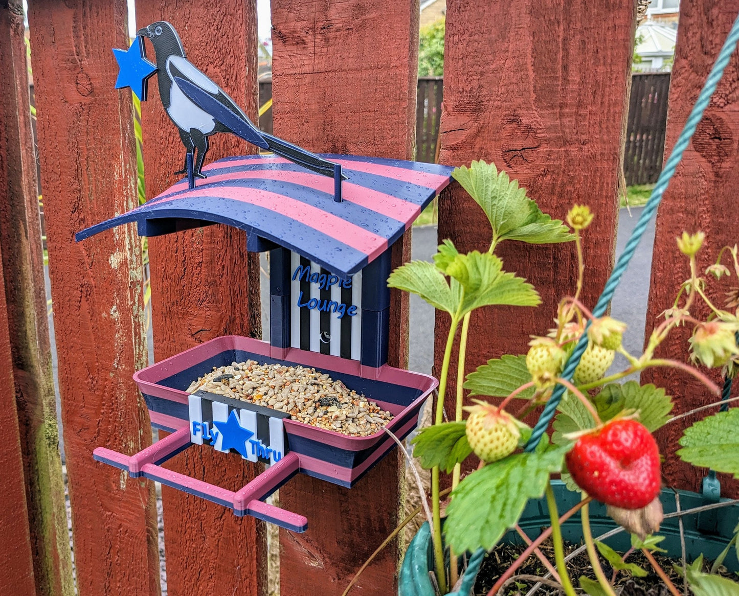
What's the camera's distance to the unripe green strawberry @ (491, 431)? About 32.8 centimeters
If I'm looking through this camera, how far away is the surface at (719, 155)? About 44.9 centimeters
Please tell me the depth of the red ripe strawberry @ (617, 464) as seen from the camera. About 31.7 centimeters
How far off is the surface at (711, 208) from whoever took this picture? About 45.5 centimeters
